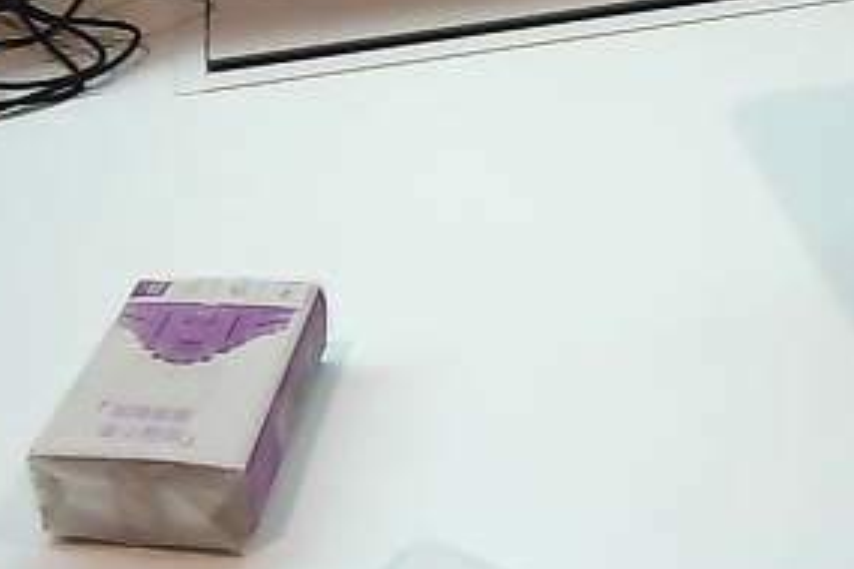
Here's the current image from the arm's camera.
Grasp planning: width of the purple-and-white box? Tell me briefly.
For the purple-and-white box, the width is 5.5 centimeters.

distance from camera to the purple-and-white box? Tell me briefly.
The purple-and-white box is at a depth of 32.0 centimeters.

